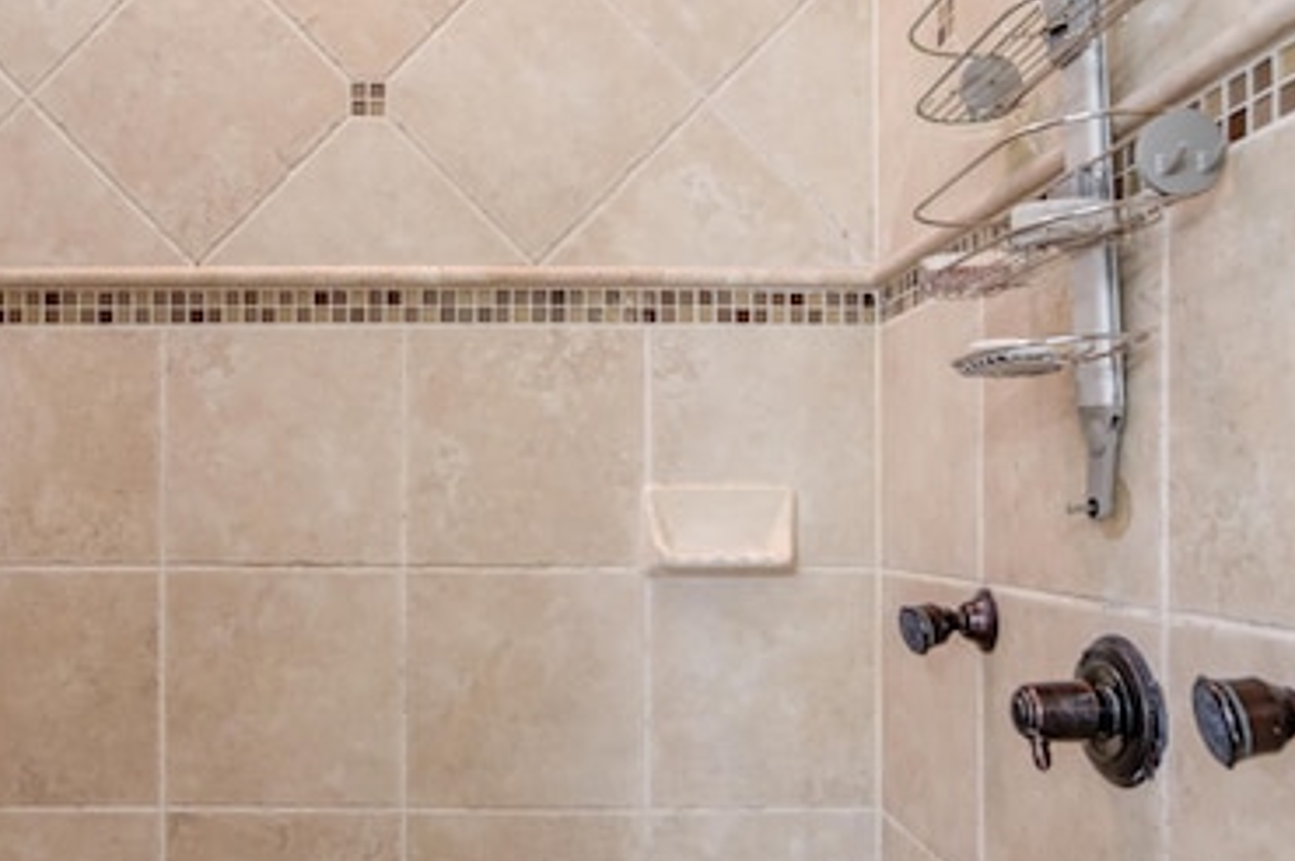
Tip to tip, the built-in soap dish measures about 0.17 metres.
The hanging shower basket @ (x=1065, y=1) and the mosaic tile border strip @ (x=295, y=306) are 0.85 metres apart.
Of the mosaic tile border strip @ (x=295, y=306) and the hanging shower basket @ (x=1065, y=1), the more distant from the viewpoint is the mosaic tile border strip.
